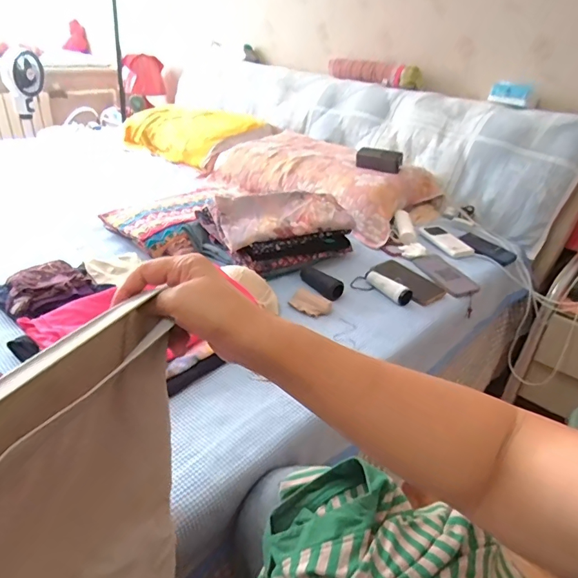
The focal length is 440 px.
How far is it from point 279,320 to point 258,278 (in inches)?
19.47

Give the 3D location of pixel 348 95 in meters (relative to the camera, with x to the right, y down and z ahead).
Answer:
(0.204, -0.660, 1.485)

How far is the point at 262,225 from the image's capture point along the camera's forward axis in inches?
36.44

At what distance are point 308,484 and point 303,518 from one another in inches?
1.59

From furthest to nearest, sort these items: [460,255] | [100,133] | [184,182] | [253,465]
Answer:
[100,133]
[184,182]
[460,255]
[253,465]

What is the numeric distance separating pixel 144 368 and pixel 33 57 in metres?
2.337

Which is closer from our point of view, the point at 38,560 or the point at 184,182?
the point at 38,560

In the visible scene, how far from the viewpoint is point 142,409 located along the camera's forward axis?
1.115 ft

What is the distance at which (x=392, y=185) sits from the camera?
1237 millimetres

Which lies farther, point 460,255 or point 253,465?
point 460,255

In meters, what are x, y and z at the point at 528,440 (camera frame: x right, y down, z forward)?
(0.177, 0.112, 0.322)

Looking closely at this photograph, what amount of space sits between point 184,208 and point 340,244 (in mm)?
403

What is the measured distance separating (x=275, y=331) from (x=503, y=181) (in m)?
1.115

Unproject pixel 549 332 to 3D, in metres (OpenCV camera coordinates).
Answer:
(0.678, 0.113, 1.133)

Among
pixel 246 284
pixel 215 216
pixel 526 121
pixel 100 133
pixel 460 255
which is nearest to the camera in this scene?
pixel 246 284

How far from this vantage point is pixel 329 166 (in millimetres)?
1293

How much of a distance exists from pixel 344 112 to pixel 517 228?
0.697 metres

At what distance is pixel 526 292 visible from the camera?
3.729ft

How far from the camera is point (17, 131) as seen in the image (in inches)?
89.62

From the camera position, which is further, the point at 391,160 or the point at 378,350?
the point at 391,160

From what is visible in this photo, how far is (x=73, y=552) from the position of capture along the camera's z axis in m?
0.295

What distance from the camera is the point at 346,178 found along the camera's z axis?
47.89 inches

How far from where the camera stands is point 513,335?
1.197m
